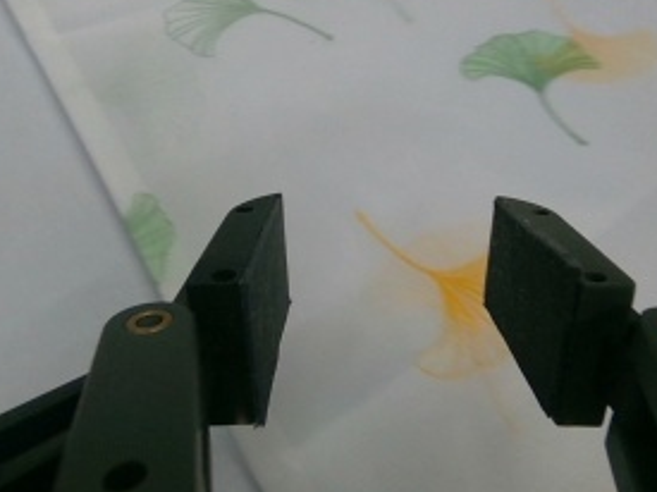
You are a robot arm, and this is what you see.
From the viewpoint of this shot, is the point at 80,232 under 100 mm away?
No
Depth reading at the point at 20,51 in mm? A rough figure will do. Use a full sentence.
The point at 20,51 sits 189 mm from the camera.
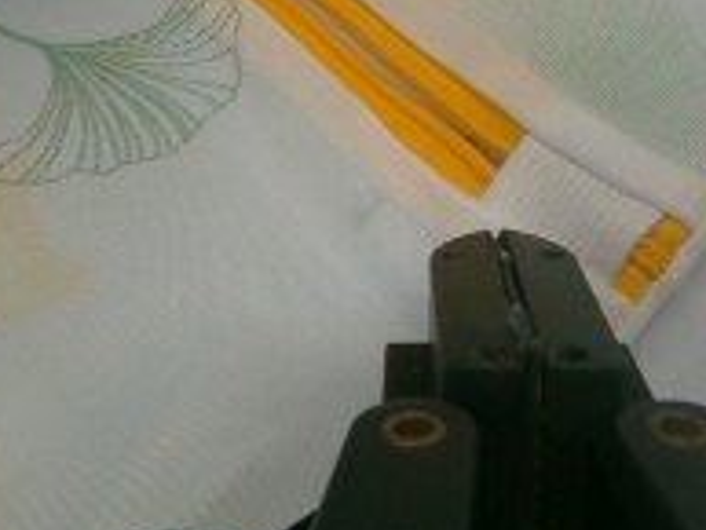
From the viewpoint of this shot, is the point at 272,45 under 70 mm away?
No
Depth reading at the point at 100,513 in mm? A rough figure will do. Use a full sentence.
The point at 100,513 sits 112 mm from the camera.
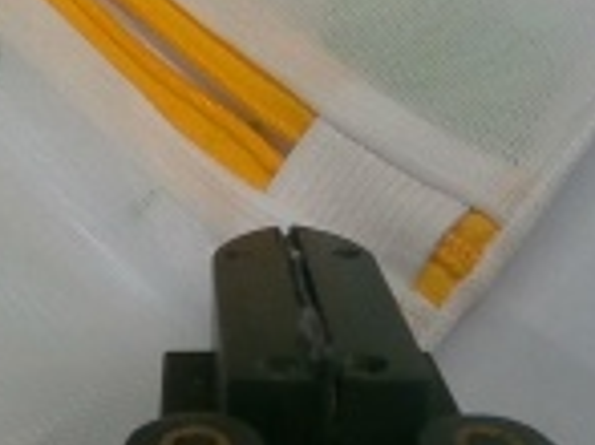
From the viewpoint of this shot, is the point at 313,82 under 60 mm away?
No
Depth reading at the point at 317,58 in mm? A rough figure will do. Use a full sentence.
The point at 317,58 sits 121 mm from the camera.
